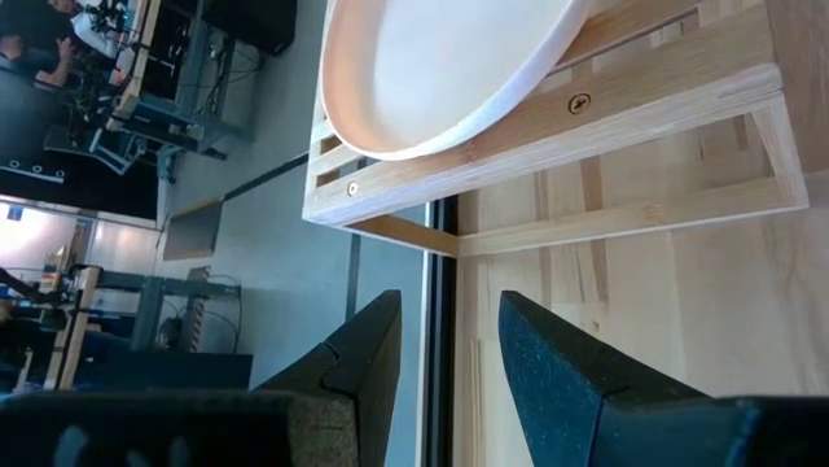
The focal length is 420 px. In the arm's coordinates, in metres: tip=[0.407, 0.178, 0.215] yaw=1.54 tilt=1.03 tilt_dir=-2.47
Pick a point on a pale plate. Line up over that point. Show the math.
Pale plate: pixel (435, 64)
Going straight down, the gripper lands at: (706, 358)
Offset right in the image ~ -0.046 m
Offset up in the image ~ 0.142 m
Image right, in the arm's axes = (cos(yaw), sin(yaw)) = (cos(1.54), sin(1.54)) = (0.031, 1.000)
Image up, in the arm's axes = (-sin(yaw), cos(yaw)) = (-1.000, 0.031)
Move = offset right * image right + offset up * image up = -0.046 * (0.031, 1.000) + 0.142 * (-1.000, 0.031) = (-0.143, -0.042) m
Target = tip + move = (0.407, 0.178) + (-0.143, -0.042) = (0.264, 0.136) m
Length of the move = sqrt((-0.143)**2 + (-0.042)**2) = 0.149 m
Lined up already (within 0.02 m)? 0.149 >= 0.02, so no
